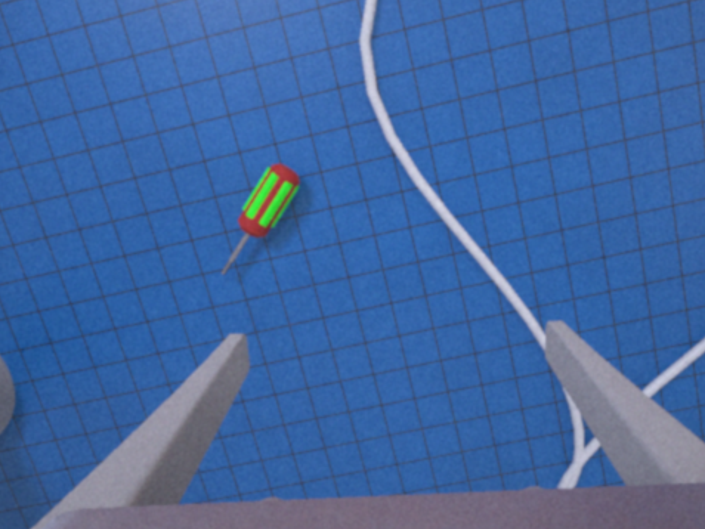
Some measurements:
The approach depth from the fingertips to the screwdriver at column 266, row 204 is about 145 mm.
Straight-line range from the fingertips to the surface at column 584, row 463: 241 mm.
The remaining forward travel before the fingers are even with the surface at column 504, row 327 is 154 mm.
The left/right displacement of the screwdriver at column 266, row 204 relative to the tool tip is 71 mm left.
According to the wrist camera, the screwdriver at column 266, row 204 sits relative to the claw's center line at 17 mm up.
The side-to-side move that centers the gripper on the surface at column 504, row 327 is 70 mm right.
